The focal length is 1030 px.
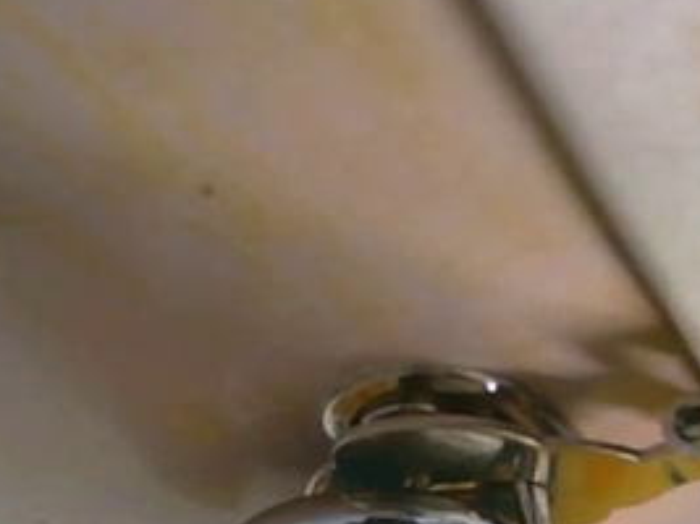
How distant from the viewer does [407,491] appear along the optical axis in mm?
68

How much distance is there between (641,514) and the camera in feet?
0.309

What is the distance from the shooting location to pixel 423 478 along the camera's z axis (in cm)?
6.9

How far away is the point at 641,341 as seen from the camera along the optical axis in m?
0.065

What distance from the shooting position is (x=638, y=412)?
0.072 metres

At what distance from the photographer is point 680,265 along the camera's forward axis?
57mm
